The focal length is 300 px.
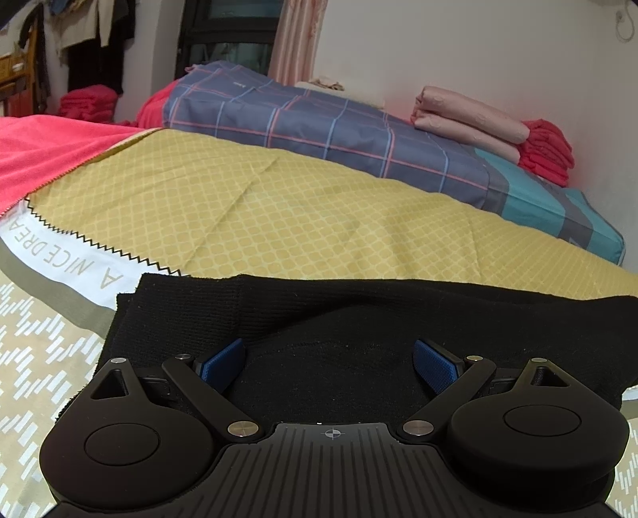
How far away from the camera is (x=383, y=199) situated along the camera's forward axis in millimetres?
327

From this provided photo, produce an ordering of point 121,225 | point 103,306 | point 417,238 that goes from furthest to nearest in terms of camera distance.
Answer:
point 417,238 > point 121,225 > point 103,306

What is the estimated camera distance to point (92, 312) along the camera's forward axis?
0.478 ft

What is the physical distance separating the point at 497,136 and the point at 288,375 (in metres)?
1.27

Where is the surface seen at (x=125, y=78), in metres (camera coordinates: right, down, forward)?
(-1.299, -1.210, 1.246)

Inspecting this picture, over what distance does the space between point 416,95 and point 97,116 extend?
181.7 cm

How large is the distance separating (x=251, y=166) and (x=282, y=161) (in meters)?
0.04

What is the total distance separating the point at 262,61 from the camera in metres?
1.33

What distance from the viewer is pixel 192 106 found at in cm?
73.5

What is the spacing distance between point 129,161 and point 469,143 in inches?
44.71

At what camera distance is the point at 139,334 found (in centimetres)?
13.6

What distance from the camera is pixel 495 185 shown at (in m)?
0.75

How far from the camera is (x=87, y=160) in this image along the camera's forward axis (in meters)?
0.26

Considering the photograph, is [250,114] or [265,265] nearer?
[265,265]

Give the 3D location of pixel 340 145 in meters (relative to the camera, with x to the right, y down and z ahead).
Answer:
(0.026, -0.335, 0.754)

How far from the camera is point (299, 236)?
25.3 cm

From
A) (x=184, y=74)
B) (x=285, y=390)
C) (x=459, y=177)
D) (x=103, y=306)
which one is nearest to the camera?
(x=285, y=390)

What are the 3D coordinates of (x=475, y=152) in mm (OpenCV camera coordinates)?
(528, -430, 936)

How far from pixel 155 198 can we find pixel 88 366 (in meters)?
0.18

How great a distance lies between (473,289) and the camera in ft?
0.78

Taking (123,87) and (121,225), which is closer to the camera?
(121,225)

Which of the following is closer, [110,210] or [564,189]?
[110,210]

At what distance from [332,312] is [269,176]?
0.19m
